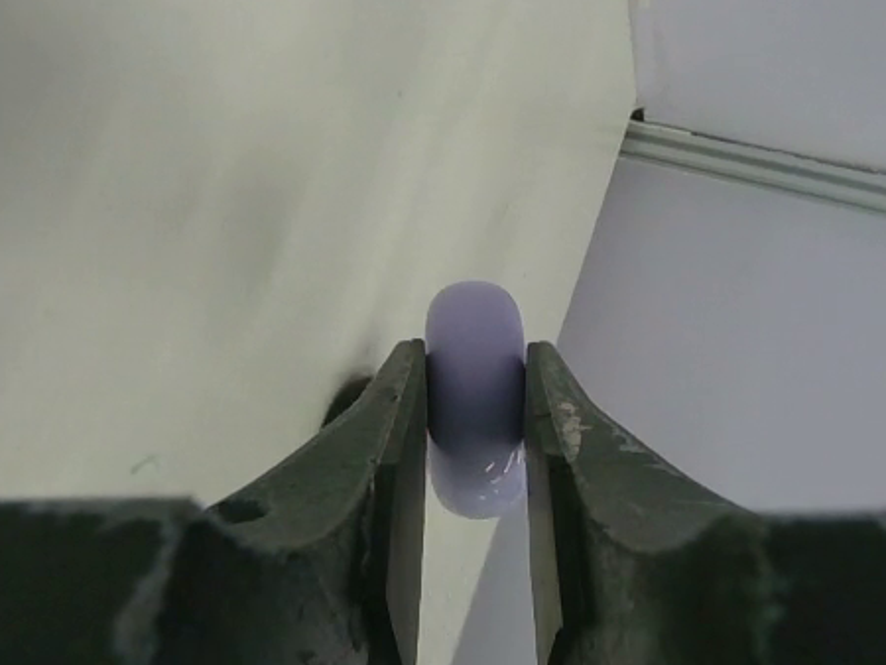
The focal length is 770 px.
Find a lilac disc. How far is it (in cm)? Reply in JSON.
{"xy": [477, 325], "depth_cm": 14.1}
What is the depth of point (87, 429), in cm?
18.4
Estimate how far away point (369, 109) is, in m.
0.269
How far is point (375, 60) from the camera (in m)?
0.263
